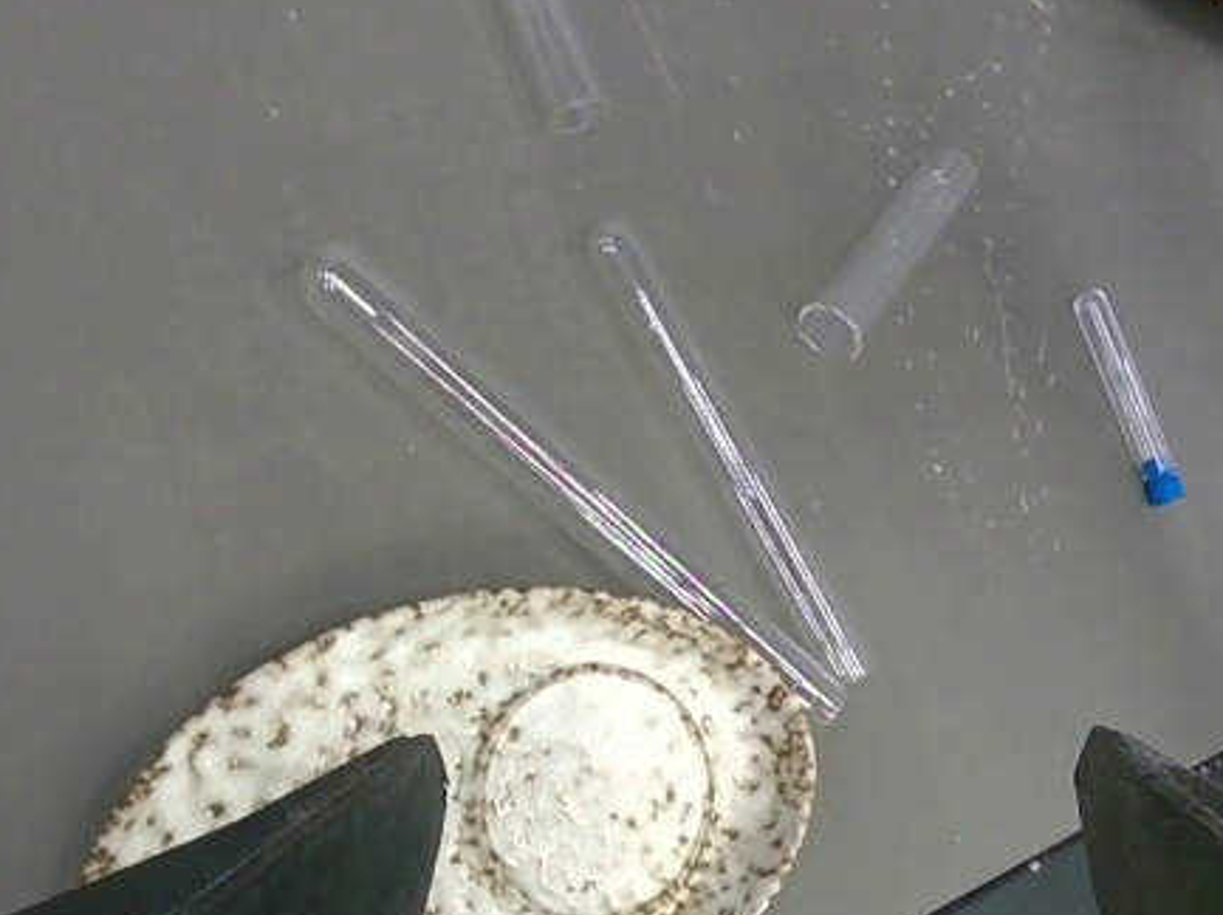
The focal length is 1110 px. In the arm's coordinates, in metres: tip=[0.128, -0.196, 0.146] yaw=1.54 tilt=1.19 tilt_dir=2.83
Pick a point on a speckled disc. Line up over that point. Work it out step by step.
Speckled disc: pixel (509, 845)
Going straight down, the gripper lands at: (431, 811)
Gap right in the picture ≈ 0.018 m
Gap up in the picture ≈ -0.008 m
Picture right, in the arm's axes = (cos(yaw), sin(yaw)) = (cos(1.54), sin(1.54)) = (0.031, 1.000)
Picture up, in the arm's axes = (-sin(yaw), cos(yaw)) = (-1.000, 0.031)
Move = gap right · picture right + gap up · picture up = 0.018 · (0.031, 1.000) + (-0.008) · (-1.000, 0.031) = (0.009, 0.018) m
Target = tip + move = (0.128, -0.196) + (0.009, 0.018) = (0.137, -0.178) m
Distance to move = √(0.009² + 0.018²) = 0.02012 m
Lined up before moving (within 0.02 m)? 0.02012 ≥ 0.02, so no
